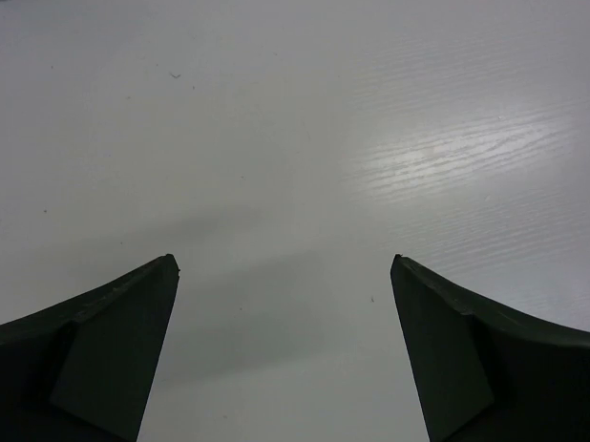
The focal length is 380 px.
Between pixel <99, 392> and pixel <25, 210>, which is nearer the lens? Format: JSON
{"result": "pixel <99, 392>"}
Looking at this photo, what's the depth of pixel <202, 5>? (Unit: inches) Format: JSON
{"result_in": 10.9}
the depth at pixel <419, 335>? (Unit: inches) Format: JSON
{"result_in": 4.6}
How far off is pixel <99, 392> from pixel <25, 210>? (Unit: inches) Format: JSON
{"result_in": 10.3}
